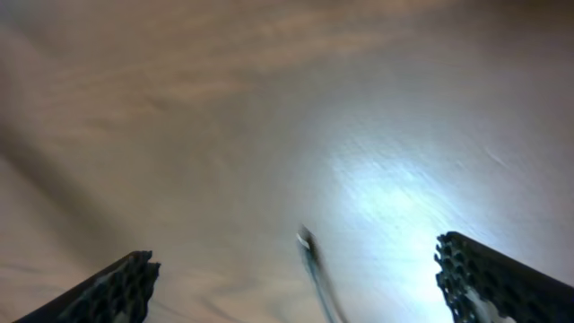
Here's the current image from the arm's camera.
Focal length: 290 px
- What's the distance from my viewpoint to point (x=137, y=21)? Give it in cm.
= 22.4
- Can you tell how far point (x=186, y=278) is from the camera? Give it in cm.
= 33.3
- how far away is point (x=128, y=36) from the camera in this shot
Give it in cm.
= 23.3
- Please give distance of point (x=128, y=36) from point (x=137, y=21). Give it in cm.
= 1.7
